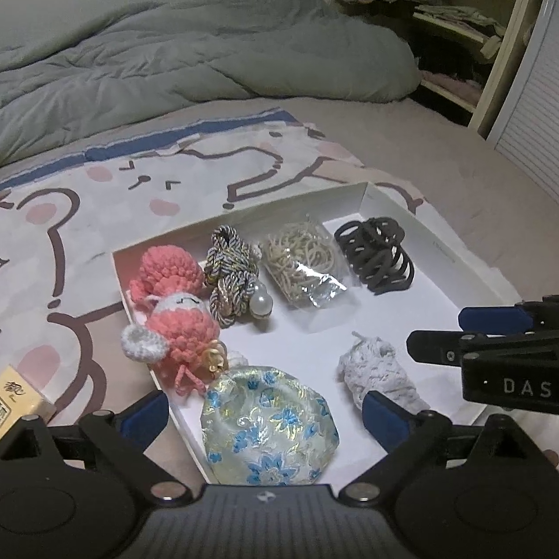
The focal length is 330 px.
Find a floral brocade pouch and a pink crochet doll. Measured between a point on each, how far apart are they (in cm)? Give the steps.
Floral brocade pouch: pixel (271, 424), depth ≈ 20.4 cm
Pink crochet doll: pixel (178, 305), depth ≈ 22.4 cm
Offset in the image plane ≈ 10.1 cm
Depth offset = 22.4 - 20.4 = 2.0 cm
Total distance = sqrt(offset in the image plane^2 + depth offset^2) = sqrt(10.1^2 + 2.0^2) = 10.3 cm
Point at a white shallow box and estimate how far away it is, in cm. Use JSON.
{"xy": [368, 193], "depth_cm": 38.5}
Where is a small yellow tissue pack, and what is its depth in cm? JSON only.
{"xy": [9, 411], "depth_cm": 17.8}
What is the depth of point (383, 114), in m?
0.743
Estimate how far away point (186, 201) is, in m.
0.382
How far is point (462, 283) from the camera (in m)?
0.317
